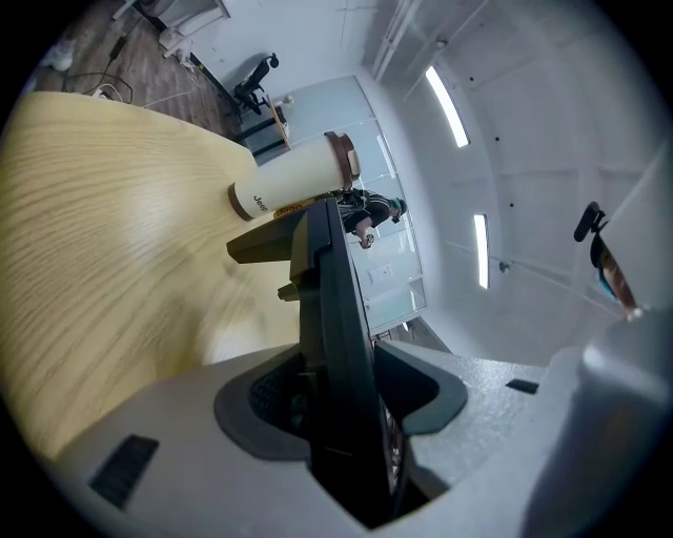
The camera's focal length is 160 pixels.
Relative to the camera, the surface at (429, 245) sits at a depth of 3.1 meters.
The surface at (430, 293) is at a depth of 3.5 meters.
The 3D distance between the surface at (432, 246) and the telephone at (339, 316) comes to 3.7 meters.
